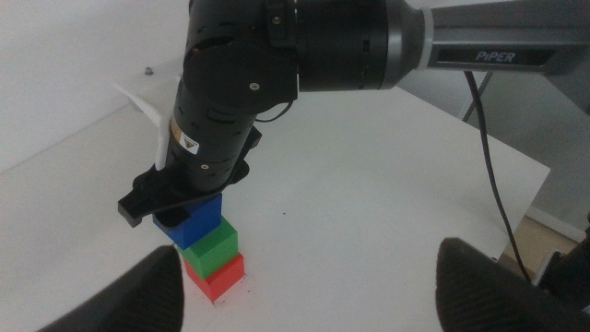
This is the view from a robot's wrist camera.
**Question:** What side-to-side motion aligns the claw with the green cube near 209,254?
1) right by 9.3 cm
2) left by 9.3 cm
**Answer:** 2

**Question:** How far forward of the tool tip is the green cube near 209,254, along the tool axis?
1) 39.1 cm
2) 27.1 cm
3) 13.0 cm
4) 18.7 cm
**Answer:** 2

